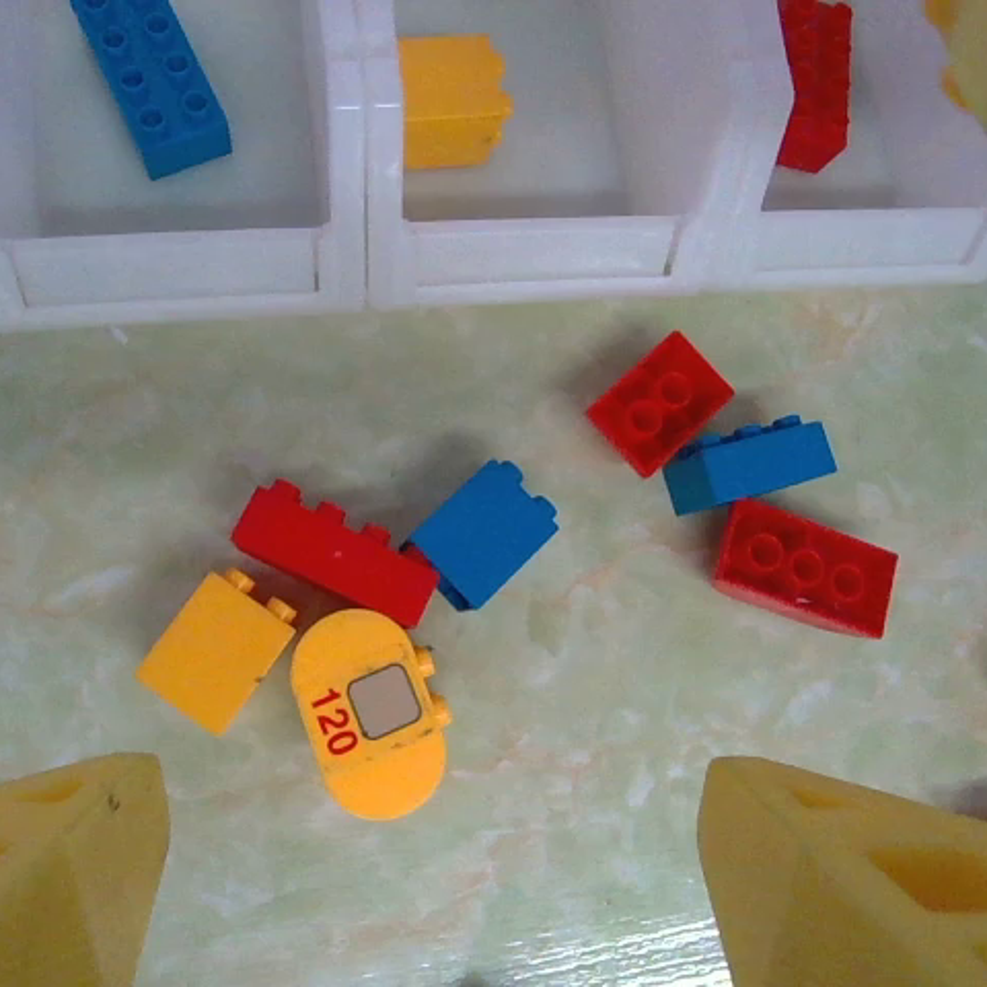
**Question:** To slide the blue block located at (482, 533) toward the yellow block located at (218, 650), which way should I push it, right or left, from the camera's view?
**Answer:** left

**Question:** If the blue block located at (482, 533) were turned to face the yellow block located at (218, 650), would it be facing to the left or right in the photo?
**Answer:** left

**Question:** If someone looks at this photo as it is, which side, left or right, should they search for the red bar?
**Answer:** left

